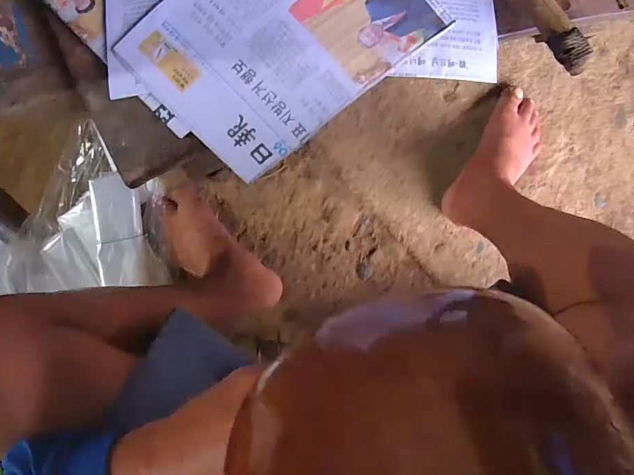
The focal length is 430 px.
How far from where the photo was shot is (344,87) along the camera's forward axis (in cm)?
39.7

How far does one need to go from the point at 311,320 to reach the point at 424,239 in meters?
0.233

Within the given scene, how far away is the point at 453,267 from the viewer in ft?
2.280

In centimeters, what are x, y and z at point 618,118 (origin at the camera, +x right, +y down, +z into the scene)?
(57.6, -24.9, 64.2)

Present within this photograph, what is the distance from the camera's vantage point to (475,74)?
0.403 m

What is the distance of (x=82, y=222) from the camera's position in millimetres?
568

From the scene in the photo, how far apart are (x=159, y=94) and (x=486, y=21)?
0.341 meters

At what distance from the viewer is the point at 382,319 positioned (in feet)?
2.356

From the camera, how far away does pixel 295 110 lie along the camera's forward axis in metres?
0.403

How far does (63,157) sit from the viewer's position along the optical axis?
0.562 meters

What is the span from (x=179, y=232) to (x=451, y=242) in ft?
1.428

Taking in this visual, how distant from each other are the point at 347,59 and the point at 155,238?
0.387m

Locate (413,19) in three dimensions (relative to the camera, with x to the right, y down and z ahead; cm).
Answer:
(9.7, -22.1, 38.0)

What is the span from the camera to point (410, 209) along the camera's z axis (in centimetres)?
66.7

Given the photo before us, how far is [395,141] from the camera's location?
25.23 inches

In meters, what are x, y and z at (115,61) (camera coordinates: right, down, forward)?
(-0.194, -0.180, 0.360)

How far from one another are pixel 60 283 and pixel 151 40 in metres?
0.403
